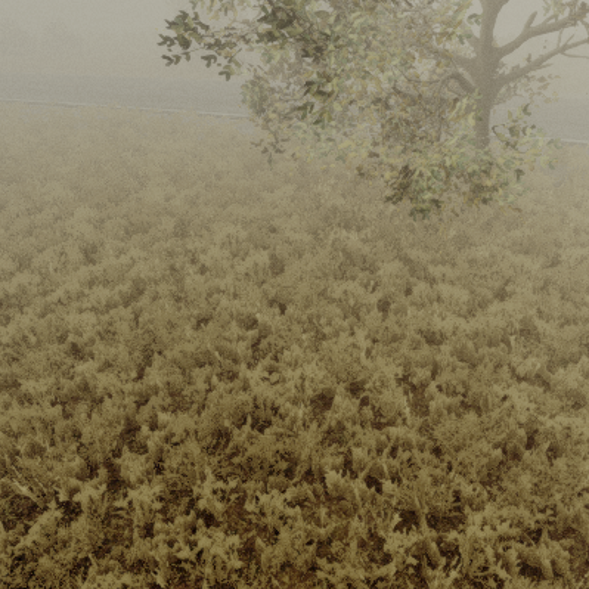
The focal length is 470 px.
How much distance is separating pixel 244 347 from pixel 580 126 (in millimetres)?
15199

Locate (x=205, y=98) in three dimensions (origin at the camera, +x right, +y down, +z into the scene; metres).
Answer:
(-4.10, -9.29, 22.16)

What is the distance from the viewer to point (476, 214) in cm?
950

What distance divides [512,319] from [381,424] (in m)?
2.79

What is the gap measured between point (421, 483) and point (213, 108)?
757 inches

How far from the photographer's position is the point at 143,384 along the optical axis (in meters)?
6.71

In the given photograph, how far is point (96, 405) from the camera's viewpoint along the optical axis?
6806mm

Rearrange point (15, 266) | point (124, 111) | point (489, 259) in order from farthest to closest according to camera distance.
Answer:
point (124, 111) → point (15, 266) → point (489, 259)

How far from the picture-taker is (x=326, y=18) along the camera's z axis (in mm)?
6524

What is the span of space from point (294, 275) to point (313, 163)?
627 cm

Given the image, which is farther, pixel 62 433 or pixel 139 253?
pixel 139 253

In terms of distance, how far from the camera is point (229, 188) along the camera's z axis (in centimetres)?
1147

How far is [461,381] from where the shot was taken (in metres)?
6.35

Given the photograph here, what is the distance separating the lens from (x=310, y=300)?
8.00 meters

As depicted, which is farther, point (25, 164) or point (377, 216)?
point (25, 164)

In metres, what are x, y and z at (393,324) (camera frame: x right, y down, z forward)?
(1.50, 0.43, 6.98)

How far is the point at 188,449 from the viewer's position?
17.3 feet

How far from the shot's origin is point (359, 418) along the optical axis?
6.18m

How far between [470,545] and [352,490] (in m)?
1.28

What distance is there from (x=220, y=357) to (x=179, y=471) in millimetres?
2028

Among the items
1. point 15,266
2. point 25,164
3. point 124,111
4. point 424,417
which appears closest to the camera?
point 424,417

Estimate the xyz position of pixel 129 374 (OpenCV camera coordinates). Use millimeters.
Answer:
(-2370, 1134, 7218)

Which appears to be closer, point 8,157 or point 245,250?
point 245,250
